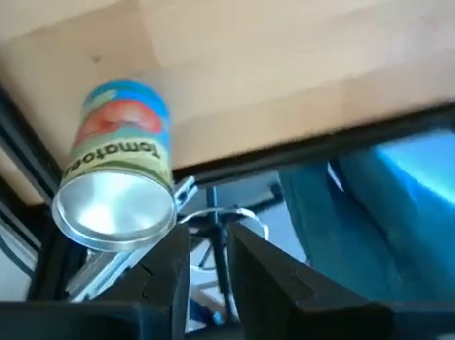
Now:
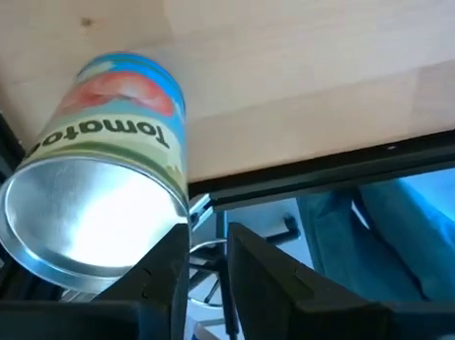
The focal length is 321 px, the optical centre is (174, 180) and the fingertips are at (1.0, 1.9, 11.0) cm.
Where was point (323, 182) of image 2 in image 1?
[292, 160]
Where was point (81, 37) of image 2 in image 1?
[92, 70]
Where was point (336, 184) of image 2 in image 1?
[304, 161]
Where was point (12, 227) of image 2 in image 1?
[63, 217]
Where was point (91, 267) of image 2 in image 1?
[114, 236]
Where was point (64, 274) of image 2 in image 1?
[97, 242]
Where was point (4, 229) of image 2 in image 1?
[59, 219]
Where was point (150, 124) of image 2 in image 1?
[147, 143]
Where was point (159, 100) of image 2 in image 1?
[151, 121]
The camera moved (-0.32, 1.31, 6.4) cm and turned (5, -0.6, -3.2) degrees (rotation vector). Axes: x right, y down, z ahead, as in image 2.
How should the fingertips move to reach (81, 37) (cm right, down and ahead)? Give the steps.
Match in image 1: (92, 70)
Lens distortion: small
Corrected for the turn = (92, 70) rotated by (-5, 0.6, 3.2) degrees = (103, 97)
Parallax in y = 97 - 37 = 60 px
Pixels from centre = 97 - 180 = -83 px
Depth = (focal length · move down - pixels from centre · move ahead) / parallax = (321 · 1.31 - (-83) · 6.4) / 60 = (420.51 - (-531.2)) / 60 = 951.71 / 60 = 15.9 cm
Right of the camera = (x - centre x) · depth / focal length = (81 - 174) · 15.9 / 321 = -4.6 cm
Down from the camera = (y - centre y) · depth / focal length = (37 - 180) · 15.9 / 321 = -7.1 cm
Offset = (right, down, depth) - fingertips = (-4.6, -7.1, 15.9) - (1.0, 1.9, 11.0) = (-5.6, -9.0, 4.9) cm
If I closed now, would that point be between the fingertips? no
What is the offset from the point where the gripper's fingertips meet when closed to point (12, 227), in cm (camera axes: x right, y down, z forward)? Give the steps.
Match in image 1: (63, 217)
Lens distortion: small
Corrected for the turn = (63, 217) rotated by (-5, 0.6, 3.2) degrees = (63, 239)
Parallax in x = 63 - 12 = 51 px
Pixels from centre = 63 - 174 = -111 px
Depth = (focal length · move right - pixels from centre · move ahead) / parallax = (321 · (-0.32) - (-111) · 6.4) / 51 = (-102.72 - (-710.4)) / 51 = 607.68 / 51 = 11.9 cm
Right of the camera = (x - centre x) · depth / focal length = (12 - 174) · 11.9 / 321 = -6.0 cm
Down from the camera = (y - centre y) · depth / focal length = (227 - 180) · 11.9 / 321 = 1.7 cm
Offset = (right, down, depth) - fingertips = (-6.0, 1.7, 11.9) - (1.0, 1.9, 11.0) = (-7.0, -0.2, 0.9) cm
If I closed now, would that point be between the fingertips? no
